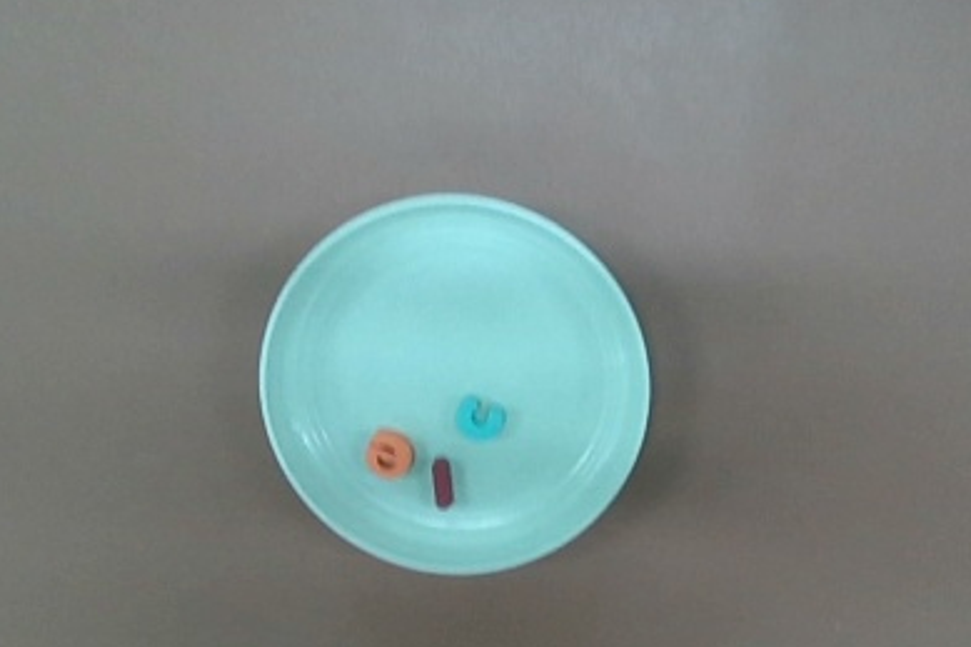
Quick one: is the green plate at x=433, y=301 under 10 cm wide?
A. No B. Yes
A.
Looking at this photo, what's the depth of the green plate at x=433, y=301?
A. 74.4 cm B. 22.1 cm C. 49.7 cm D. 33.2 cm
C.
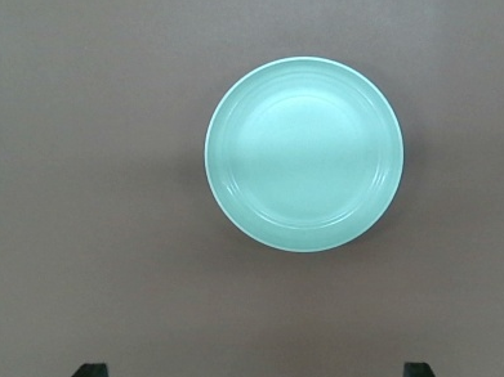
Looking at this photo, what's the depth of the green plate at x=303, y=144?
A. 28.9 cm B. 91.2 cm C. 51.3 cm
C.
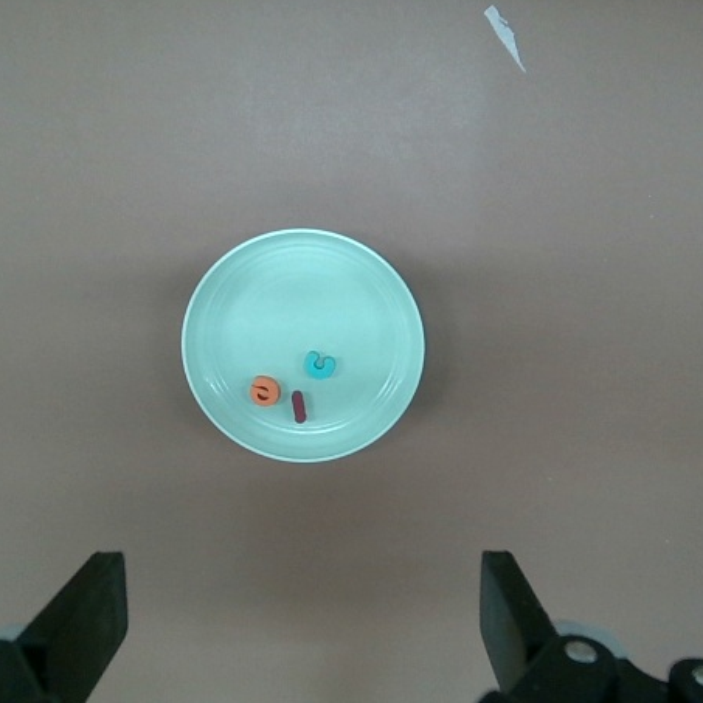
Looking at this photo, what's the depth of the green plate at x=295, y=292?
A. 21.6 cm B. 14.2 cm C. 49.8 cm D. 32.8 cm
C.
